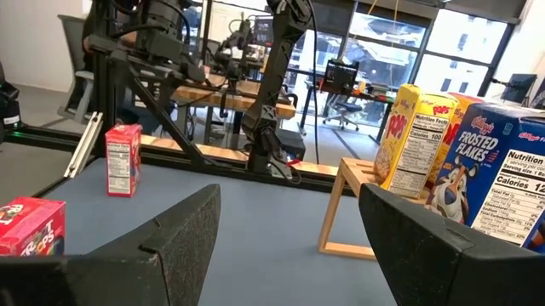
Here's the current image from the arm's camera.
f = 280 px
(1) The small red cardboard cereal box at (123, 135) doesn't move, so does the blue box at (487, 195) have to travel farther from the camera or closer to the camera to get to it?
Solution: Farther.
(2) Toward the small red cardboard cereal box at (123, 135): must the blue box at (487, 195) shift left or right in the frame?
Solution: Left.
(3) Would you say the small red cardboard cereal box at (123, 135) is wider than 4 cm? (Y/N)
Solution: Y.
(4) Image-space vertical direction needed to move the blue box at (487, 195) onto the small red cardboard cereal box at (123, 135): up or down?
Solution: Up.
